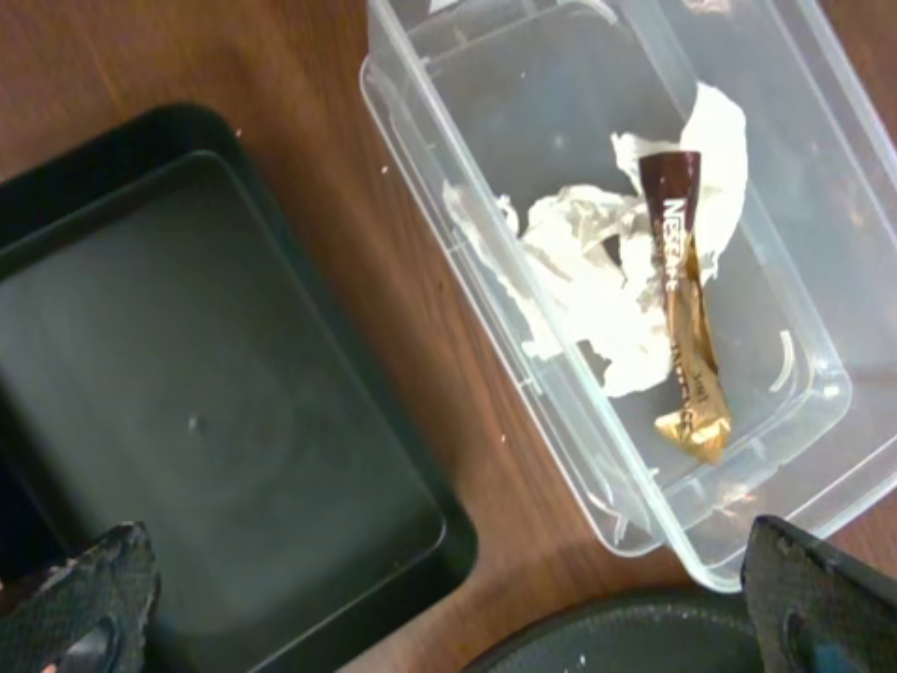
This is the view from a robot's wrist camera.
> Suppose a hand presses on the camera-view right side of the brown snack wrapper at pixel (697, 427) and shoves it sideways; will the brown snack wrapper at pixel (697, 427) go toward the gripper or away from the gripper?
toward the gripper
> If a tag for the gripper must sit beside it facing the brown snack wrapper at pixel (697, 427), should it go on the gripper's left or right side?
right
